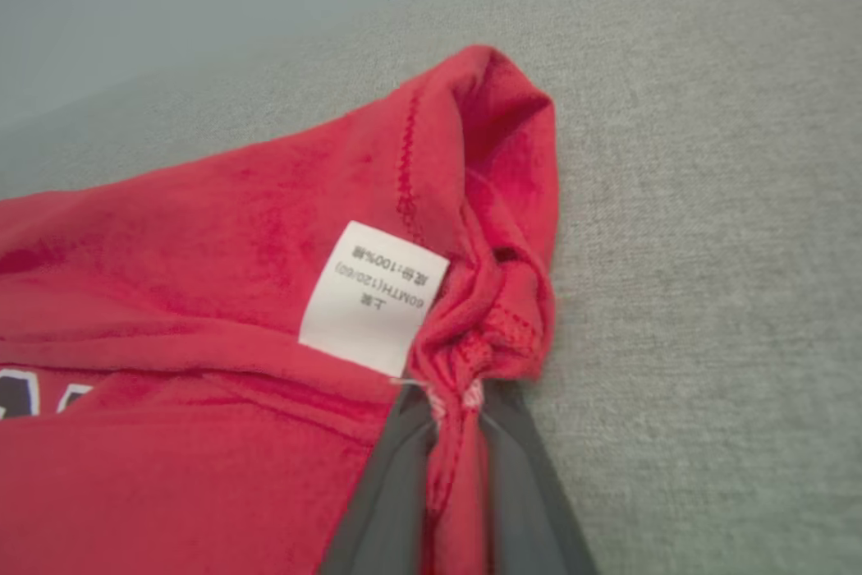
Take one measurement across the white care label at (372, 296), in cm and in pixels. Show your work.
Physical span ≈ 3.0 cm
Opposite edges: (346, 359), (398, 237)
Span in pixels = √((398 − 346)² + (359 − 237)²) = 133 px
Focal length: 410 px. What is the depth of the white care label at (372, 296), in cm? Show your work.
Depth = focal length × physical span / span in pixels = 410 × 3.0 / 133 = 9.2 cm
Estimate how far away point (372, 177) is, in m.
0.097
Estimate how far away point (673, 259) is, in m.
0.097
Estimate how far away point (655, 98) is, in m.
0.129
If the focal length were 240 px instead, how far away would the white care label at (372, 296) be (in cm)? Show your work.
Depth = focal length × physical span / span in pixels = 240 × 3.0 / 133 = 5.4 cm
